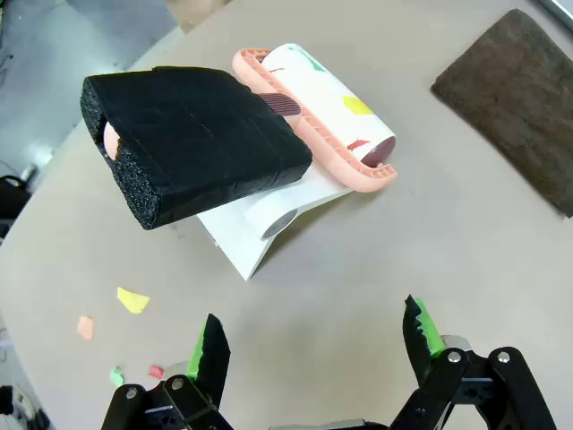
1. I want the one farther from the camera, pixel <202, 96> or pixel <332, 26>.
Pixel <332, 26>.
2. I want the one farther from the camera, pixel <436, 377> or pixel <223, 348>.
Pixel <223, 348>.
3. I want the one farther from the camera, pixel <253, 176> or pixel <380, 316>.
Pixel <380, 316>.
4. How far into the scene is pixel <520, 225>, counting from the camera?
21.9 centimeters.
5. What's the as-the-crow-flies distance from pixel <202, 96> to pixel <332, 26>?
20.4 centimeters.
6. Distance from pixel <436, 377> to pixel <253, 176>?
9.7 centimeters.
